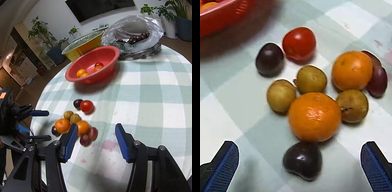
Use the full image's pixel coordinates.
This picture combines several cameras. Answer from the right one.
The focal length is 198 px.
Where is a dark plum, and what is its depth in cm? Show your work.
Position in the image: (301, 160)
Endpoints: (286, 150), (321, 167)
Size in pixels = sqrt((321 - 286)^2 + (167 - 150)^2) = 39 px
Actual size: about 2.7 cm
Distance = focal length * actual size / size in pixels = 198 * 2.7 / 39 = 13.7 cm
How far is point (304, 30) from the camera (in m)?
0.180
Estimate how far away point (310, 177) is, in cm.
13.0
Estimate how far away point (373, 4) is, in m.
0.251
